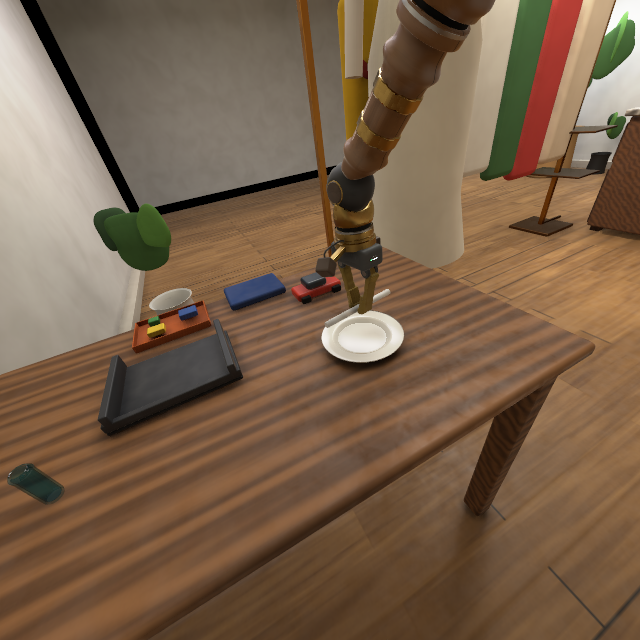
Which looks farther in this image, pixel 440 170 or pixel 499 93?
pixel 499 93

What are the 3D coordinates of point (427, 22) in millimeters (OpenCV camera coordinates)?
(90, -249, 234)

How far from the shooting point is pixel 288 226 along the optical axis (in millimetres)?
3738

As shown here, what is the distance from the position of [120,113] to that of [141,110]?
0.379m

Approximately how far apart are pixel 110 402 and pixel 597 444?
1.525 meters

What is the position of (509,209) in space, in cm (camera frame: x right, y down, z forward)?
(210.9, -123.0, 311.1)

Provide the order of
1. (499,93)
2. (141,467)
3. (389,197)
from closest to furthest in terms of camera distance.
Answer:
(141,467), (389,197), (499,93)

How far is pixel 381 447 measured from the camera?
1.305ft

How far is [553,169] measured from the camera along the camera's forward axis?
96.28 inches

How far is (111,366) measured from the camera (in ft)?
1.843

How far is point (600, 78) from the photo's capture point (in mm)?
3296

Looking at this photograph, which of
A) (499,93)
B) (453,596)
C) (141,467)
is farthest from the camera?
(499,93)

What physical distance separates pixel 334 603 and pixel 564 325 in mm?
1700

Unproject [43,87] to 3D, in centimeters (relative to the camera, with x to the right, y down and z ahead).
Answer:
(-246.8, -207.5, 249.5)

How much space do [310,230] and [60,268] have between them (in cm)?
247.6

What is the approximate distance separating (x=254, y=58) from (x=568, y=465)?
8.051 meters

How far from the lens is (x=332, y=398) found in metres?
0.478

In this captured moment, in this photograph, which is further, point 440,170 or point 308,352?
point 440,170

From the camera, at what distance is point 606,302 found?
165.2 centimetres

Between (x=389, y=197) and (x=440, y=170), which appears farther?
(x=389, y=197)

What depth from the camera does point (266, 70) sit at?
6.043 m

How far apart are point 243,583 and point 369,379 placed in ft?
2.773

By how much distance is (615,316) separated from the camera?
1549 millimetres
